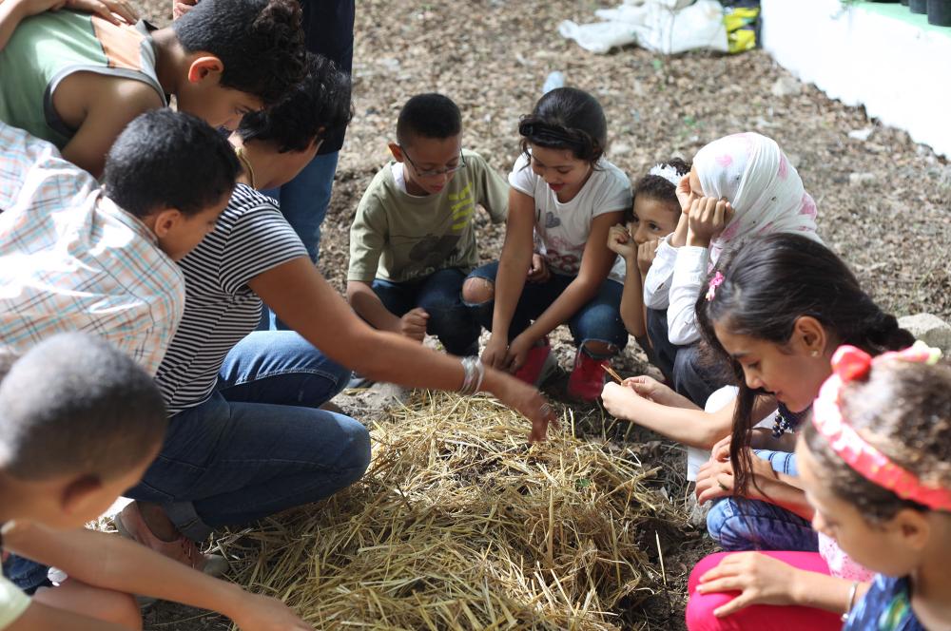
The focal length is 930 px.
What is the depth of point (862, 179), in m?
5.355
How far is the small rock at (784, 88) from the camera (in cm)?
655.1
